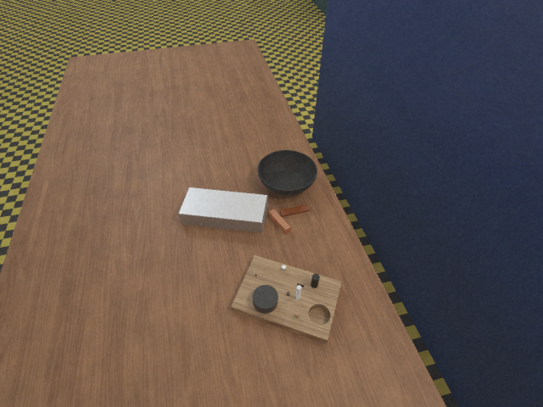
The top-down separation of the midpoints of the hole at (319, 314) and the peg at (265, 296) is 108 mm.
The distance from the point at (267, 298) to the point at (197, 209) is 282 mm.
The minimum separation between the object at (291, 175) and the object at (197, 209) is 22 mm.
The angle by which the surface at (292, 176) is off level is 0 deg.
